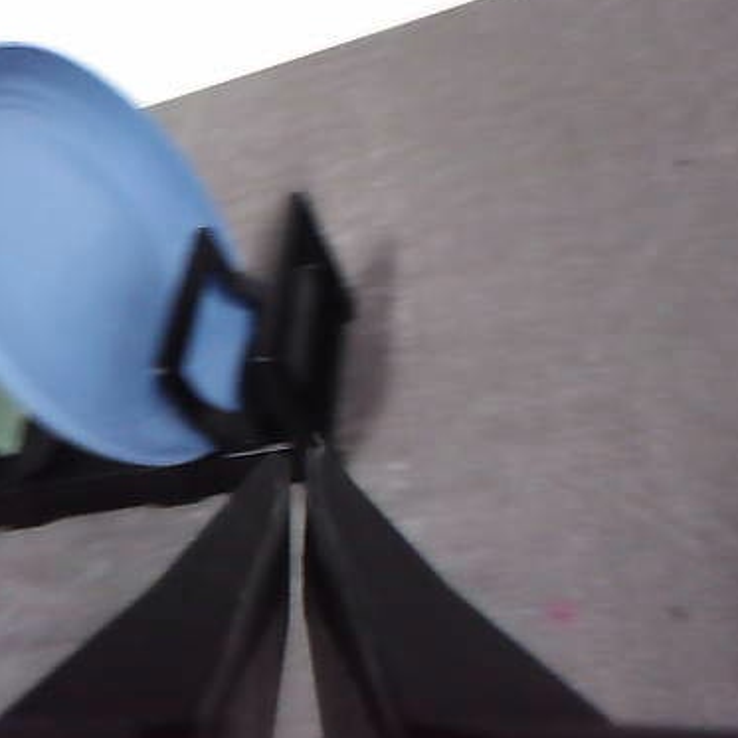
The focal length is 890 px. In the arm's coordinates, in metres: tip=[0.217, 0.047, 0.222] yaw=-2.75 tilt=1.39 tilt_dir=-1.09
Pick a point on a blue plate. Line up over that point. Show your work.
Blue plate: pixel (62, 242)
Going straight down, the gripper lands: below the image
Offset right in the image ≈ -0.145 m
Offset up in the image ≈ 0.261 m
Image right, in the arm's axes = (cos(yaw), sin(yaw)) = (cos(-2.75), sin(-2.75)) = (-0.924, -0.382)
Image up, in the arm's axes = (-sin(yaw), cos(yaw)) = (0.382, -0.924)
Move = offset right × image right + offset up × image up = -0.145 × (-0.924, -0.382) + 0.261 × (0.382, -0.924) = (0.234, -0.186) m
New position = tip + move = (0.217, 0.047) + (0.234, -0.186) = (0.451, -0.139) m
Distance to move = √(0.234² + (-0.186)²) = 0.299 m
Already lined up (within 0.02 m)? 0.299 ≥ 0.02, so no
